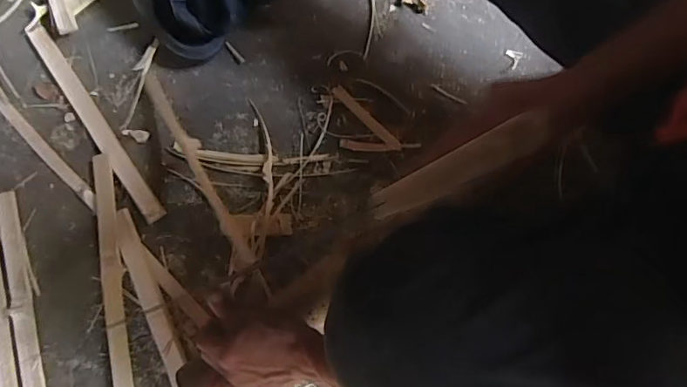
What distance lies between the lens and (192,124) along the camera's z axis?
0.597 metres

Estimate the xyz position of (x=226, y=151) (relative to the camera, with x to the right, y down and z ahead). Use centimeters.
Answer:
(-14.1, -5.1, 58.8)

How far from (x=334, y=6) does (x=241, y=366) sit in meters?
0.449

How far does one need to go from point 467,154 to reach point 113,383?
45.0cm

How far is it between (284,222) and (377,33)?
10.57 inches

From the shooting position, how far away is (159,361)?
1.753 feet

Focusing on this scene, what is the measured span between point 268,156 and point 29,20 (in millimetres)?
354

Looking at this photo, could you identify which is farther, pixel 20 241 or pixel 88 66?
pixel 88 66

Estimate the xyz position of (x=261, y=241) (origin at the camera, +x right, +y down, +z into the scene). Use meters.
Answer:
(-0.093, 0.055, 0.553)

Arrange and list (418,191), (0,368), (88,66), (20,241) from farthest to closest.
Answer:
(88,66) > (20,241) > (0,368) > (418,191)

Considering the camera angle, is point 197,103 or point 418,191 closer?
point 418,191

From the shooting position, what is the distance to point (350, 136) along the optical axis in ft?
1.938

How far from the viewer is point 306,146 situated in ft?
1.927

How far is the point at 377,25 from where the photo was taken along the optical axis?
24.67 inches

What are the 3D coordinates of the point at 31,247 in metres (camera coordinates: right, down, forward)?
(-0.355, 0.061, 0.558)

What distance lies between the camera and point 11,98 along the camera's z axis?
23.53 inches

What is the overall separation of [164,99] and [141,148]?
6.4 cm

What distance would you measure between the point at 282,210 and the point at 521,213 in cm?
31.5

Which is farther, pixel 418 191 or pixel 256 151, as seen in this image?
pixel 256 151

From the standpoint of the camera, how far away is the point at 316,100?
60.1cm

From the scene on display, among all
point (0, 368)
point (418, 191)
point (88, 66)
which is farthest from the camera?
point (88, 66)

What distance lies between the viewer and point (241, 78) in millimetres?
608

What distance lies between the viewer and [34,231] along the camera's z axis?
0.563 metres
